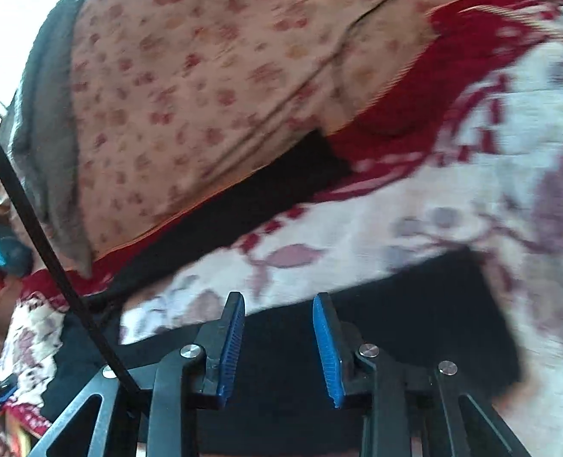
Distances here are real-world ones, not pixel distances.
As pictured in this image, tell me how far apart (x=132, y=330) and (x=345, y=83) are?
17.16 inches

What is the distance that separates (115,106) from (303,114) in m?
0.363

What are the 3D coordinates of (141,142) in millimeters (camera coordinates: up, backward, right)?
(155, -407, -249)

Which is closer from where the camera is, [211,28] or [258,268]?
[258,268]

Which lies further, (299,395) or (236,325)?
(299,395)

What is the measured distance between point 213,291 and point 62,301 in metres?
0.635

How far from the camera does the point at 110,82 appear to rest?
368 mm

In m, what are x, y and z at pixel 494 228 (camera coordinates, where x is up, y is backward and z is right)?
(0.001, -0.156, 0.166)

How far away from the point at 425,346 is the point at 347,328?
82 mm

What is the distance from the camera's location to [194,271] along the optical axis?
0.962 ft

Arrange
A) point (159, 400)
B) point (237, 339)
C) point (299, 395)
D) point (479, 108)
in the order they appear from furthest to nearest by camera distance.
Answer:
1. point (479, 108)
2. point (299, 395)
3. point (237, 339)
4. point (159, 400)

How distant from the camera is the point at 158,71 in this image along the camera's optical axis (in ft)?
1.178

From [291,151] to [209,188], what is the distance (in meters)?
0.145

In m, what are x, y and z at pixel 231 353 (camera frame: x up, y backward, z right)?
(-0.043, -0.083, -0.017)

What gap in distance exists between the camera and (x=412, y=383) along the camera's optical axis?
64 millimetres

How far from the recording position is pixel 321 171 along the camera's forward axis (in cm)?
30.7

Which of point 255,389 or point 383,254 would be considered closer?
point 255,389

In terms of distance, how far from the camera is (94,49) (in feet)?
1.062

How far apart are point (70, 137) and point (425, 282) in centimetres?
66.9

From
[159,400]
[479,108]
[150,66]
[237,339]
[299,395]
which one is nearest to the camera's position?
[159,400]

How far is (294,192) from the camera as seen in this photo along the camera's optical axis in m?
0.306

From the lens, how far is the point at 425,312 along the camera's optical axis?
0.146m

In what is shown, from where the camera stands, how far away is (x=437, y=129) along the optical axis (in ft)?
0.763
